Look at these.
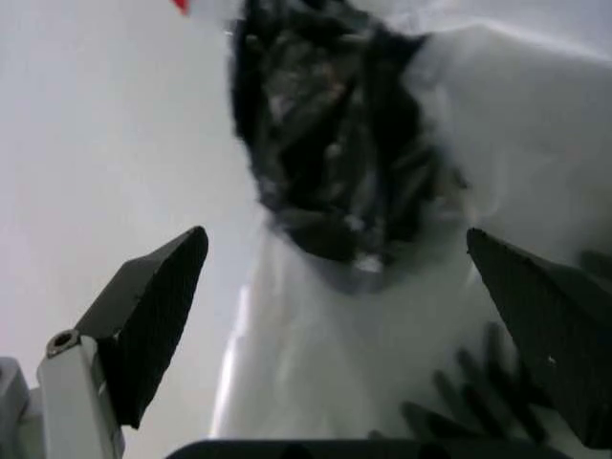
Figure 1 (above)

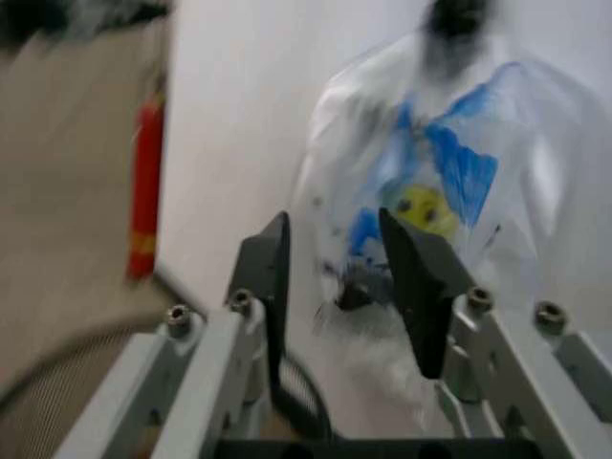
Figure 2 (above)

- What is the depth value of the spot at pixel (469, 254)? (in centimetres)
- It's 37.0 cm away.
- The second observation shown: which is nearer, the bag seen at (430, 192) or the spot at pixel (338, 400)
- The bag seen at (430, 192) is in front.
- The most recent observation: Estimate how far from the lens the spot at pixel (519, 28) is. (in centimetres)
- About 37.4 cm.
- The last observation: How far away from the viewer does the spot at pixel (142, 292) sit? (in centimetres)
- It's roughly 100.4 cm from the lens.
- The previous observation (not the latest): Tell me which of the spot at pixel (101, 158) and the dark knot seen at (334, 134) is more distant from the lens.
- That would be the spot at pixel (101, 158).
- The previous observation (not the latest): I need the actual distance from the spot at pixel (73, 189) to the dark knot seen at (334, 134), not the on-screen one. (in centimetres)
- Just about 29.2 cm.
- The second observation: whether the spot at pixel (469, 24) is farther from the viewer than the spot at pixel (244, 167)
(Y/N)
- N
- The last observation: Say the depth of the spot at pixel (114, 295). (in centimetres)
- I'd estimate 95.6 cm.
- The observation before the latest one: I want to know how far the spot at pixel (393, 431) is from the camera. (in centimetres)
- It's 13.9 cm away.
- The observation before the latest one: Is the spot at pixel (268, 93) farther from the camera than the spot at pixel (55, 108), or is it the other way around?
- I'd go with the spot at pixel (55, 108).
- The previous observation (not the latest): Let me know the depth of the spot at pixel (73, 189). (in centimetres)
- Its depth is about 29.5 cm.
